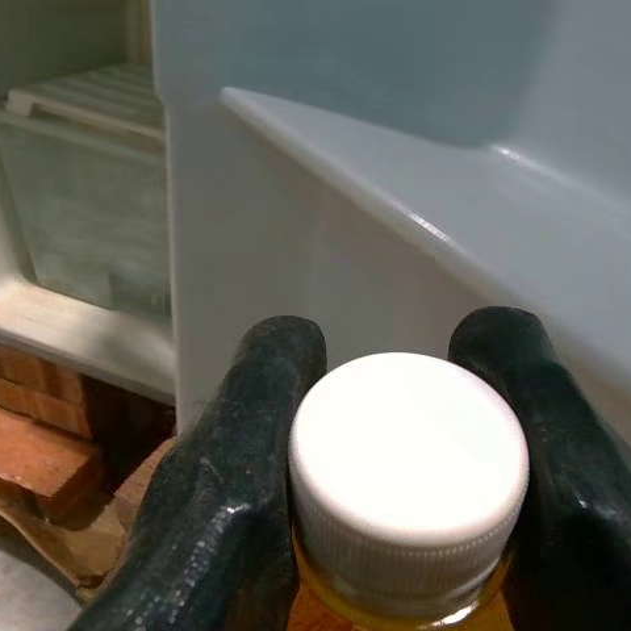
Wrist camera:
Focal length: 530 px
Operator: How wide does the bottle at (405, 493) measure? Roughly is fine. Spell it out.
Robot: Three centimetres
